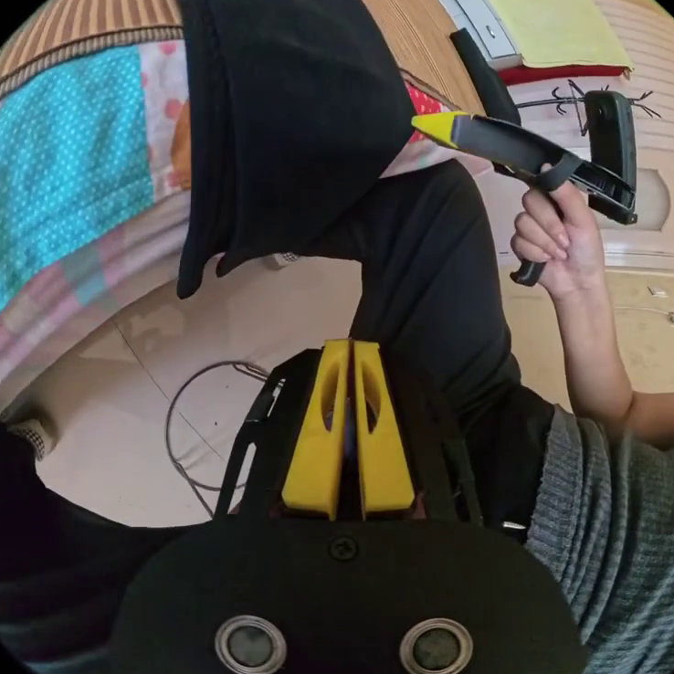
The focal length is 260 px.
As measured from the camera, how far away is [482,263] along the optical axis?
32.0 centimetres

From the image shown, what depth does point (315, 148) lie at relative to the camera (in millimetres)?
148

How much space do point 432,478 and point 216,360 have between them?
0.744 m

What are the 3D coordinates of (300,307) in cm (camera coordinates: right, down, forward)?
(-12.3, -10.2, 87.5)

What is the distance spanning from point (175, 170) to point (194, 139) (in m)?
0.017

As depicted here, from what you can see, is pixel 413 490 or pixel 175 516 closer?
pixel 413 490

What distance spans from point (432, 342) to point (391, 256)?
0.127 m

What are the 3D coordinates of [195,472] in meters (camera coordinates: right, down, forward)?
(-0.444, 0.412, 0.666)

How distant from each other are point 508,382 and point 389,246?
0.819 feet

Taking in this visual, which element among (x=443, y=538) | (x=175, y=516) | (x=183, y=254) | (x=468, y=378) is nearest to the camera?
(x=443, y=538)

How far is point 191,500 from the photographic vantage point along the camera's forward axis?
0.650 metres

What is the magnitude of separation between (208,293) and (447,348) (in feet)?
2.075

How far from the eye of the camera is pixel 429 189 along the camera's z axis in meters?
0.320

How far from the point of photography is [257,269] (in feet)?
2.496

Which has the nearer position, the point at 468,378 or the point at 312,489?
the point at 312,489

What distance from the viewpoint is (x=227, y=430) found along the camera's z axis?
2.422 ft

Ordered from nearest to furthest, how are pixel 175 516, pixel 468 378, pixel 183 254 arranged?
pixel 183 254 < pixel 468 378 < pixel 175 516

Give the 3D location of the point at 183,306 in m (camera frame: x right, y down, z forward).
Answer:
(-0.414, -0.085, 0.625)

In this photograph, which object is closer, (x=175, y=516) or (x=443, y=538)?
(x=443, y=538)

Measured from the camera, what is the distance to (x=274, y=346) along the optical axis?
82.5 centimetres

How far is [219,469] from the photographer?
718 millimetres

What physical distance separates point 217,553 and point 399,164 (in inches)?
14.23

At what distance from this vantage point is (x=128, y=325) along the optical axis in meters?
0.530
